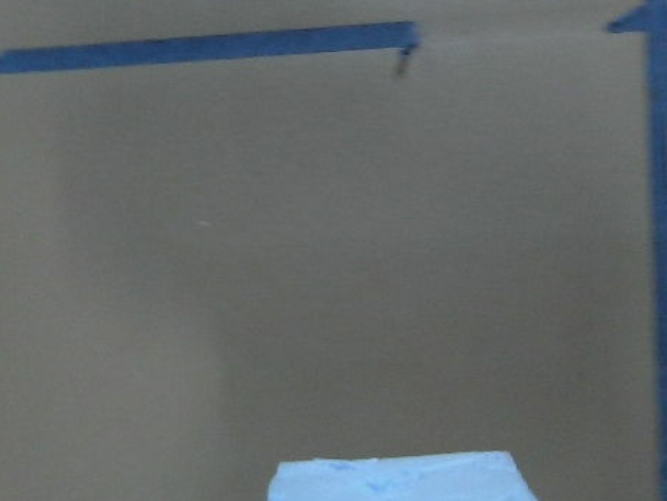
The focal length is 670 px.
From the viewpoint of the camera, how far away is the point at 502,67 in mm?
255

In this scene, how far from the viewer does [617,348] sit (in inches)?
9.98

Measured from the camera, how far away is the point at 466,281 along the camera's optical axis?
257mm

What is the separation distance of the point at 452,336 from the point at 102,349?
0.449 ft

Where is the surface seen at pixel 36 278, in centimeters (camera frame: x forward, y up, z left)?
(26.8, -1.1, 11.9)

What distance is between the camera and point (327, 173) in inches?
10.25

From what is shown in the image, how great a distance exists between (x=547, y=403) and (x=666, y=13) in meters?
0.155

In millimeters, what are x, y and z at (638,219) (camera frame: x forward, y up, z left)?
(253, 12, -115)

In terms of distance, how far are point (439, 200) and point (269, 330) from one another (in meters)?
0.083

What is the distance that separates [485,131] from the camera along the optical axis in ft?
0.841

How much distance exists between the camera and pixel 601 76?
25.3 cm

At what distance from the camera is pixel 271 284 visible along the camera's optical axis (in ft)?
0.859

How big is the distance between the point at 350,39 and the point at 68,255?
141 millimetres

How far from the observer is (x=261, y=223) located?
26.2 centimetres

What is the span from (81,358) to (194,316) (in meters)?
0.048

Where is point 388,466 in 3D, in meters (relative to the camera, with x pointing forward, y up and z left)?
(0.151, -0.048, -0.012)

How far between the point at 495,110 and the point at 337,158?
6.4 cm

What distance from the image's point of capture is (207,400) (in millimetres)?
263
